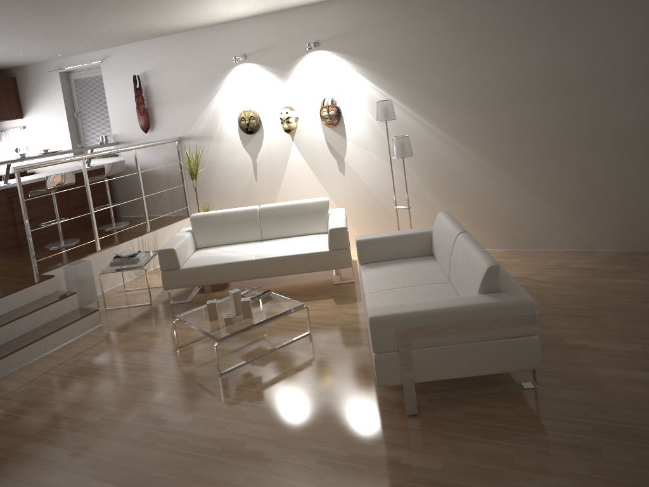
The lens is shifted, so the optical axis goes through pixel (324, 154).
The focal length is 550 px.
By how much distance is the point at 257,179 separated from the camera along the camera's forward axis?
22.3 feet

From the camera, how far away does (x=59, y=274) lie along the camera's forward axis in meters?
5.52

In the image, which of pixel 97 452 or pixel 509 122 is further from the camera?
pixel 509 122

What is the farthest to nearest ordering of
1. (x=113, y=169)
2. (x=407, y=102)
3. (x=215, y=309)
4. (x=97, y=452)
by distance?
1. (x=113, y=169)
2. (x=407, y=102)
3. (x=215, y=309)
4. (x=97, y=452)

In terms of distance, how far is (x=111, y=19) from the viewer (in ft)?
18.0

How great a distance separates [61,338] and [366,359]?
8.70 feet

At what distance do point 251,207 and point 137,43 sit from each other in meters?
3.05

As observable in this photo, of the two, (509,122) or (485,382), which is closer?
(485,382)

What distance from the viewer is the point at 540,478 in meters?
2.44

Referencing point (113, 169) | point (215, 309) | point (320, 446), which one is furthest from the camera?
point (113, 169)

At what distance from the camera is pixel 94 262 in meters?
5.90

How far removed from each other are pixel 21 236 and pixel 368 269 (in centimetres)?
449

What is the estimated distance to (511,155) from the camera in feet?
17.9

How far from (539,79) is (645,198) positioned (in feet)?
4.66

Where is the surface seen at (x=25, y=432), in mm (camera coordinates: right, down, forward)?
(-1819, 1684, 3371)

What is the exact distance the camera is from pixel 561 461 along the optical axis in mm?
2521

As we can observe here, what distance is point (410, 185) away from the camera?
596cm

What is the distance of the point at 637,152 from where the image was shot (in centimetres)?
499

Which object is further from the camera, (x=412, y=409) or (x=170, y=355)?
(x=170, y=355)

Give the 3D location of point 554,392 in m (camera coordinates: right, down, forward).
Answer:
(1.27, 1.31, 3.06)

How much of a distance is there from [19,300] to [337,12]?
416 centimetres

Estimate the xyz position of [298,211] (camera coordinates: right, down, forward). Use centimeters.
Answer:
(-27, 59, 572)

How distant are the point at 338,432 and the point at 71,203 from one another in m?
5.46
